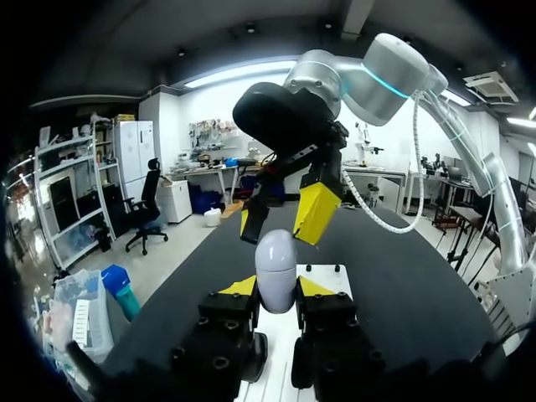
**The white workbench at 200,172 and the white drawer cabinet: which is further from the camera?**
white workbench

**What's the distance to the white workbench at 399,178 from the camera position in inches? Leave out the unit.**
79.9

